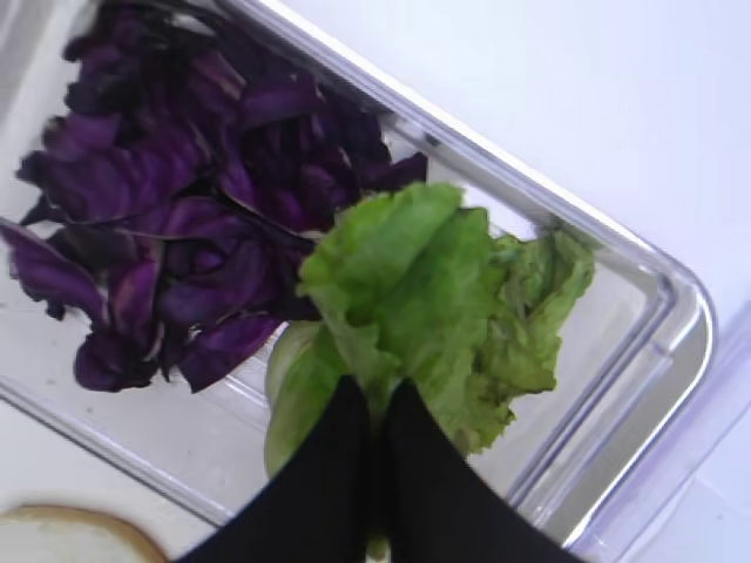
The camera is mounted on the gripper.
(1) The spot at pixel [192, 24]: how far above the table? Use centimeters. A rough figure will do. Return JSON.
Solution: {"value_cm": 2}
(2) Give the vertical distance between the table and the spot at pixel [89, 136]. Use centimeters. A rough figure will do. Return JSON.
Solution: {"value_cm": 2}
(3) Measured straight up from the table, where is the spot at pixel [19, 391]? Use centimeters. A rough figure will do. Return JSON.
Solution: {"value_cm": 0}
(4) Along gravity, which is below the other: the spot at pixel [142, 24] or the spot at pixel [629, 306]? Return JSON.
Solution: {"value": "spot at pixel [629, 306]"}
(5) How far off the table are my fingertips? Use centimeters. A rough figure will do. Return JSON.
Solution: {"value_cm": 9}
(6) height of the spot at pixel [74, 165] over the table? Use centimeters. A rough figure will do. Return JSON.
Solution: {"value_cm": 2}
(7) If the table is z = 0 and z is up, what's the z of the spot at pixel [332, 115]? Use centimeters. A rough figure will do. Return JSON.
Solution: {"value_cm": 2}
